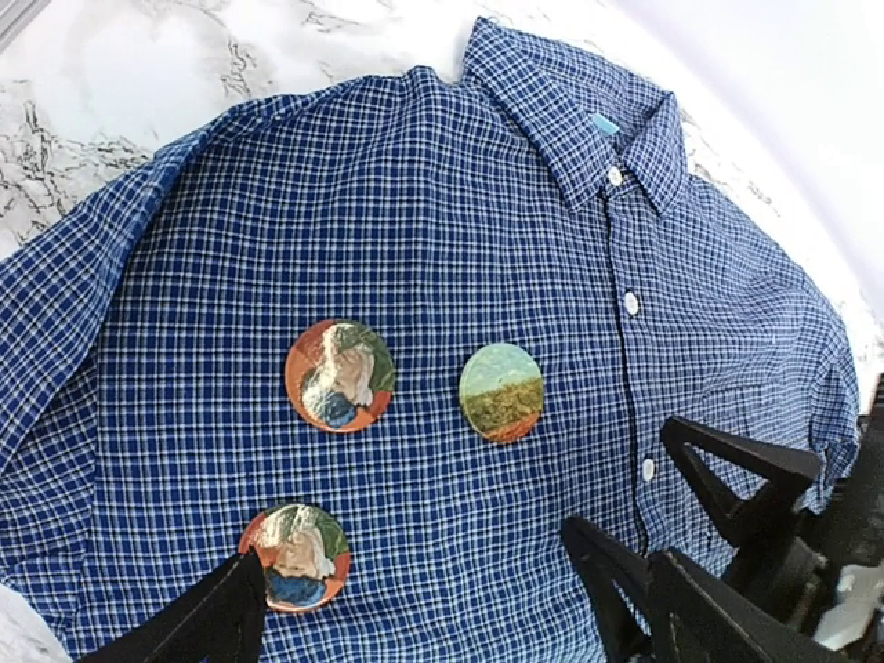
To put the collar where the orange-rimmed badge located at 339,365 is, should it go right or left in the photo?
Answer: left
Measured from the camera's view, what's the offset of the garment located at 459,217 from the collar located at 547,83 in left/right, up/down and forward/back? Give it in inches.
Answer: left by 2.0 inches, then down by 3.4 inches, then back by 0.7 inches
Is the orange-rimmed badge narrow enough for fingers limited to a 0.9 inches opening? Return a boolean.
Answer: false
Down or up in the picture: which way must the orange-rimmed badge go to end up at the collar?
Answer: up
